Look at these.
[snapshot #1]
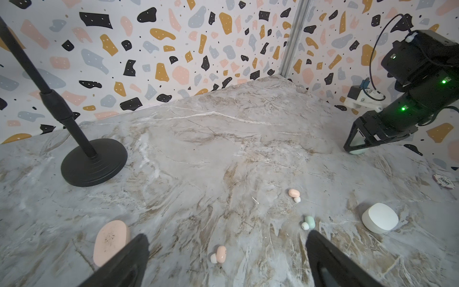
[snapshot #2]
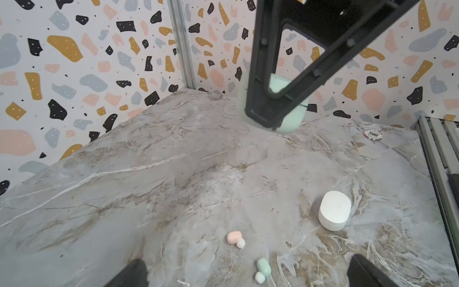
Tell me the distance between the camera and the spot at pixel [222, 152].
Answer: About 45.9cm.
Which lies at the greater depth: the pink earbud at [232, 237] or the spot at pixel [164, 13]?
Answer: The spot at pixel [164, 13].
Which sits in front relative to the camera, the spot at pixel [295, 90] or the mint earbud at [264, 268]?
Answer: The spot at pixel [295, 90].
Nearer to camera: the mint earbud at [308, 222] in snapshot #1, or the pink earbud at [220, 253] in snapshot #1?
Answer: The pink earbud.
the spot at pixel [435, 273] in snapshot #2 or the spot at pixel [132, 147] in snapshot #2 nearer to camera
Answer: The spot at pixel [435, 273] in snapshot #2.
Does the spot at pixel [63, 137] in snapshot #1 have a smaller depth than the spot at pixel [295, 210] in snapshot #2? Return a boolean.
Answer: False
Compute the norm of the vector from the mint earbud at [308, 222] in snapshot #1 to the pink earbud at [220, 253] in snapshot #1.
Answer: About 16.5cm.
